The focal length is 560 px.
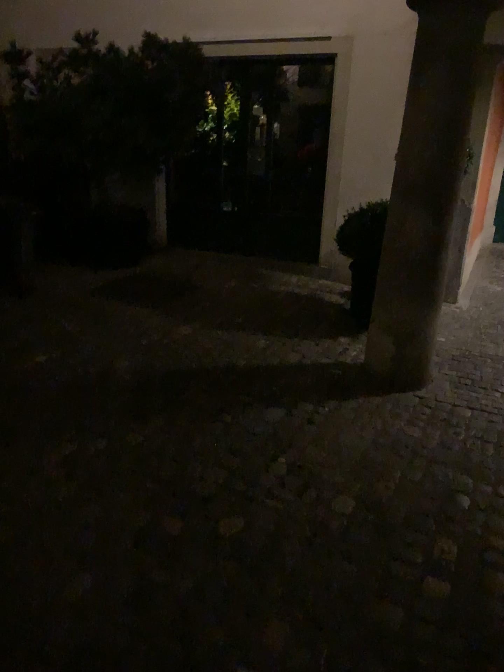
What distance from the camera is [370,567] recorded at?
6.55 ft

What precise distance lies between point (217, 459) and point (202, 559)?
645 millimetres

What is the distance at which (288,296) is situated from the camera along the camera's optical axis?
499 centimetres

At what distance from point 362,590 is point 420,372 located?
70.1 inches

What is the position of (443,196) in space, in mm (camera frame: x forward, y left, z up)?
(3123, -1080, 739)

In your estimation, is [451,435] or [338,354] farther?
[338,354]

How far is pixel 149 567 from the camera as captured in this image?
191 centimetres

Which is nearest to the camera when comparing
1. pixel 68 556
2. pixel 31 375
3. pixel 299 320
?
pixel 68 556

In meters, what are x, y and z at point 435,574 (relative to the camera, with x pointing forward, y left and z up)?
(1.97, -0.65, -0.87)

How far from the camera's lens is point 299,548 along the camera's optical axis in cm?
206

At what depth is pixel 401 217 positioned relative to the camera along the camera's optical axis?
123 inches

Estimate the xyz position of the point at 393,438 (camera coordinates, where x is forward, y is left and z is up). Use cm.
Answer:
(288, -74, -57)

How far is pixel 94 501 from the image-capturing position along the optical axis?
2225mm

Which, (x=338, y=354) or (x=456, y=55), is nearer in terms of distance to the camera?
(x=456, y=55)

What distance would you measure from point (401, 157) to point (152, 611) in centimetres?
256

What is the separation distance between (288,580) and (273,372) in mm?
1717

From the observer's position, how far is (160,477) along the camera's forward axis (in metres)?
2.41

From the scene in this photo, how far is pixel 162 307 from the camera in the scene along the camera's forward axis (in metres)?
4.52

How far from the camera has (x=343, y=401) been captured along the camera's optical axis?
3.26 meters

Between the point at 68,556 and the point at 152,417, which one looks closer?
the point at 68,556

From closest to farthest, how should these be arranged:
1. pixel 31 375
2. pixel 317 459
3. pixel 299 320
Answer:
pixel 317 459 → pixel 31 375 → pixel 299 320

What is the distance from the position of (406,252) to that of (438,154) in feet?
1.78

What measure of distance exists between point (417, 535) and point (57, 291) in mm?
3620
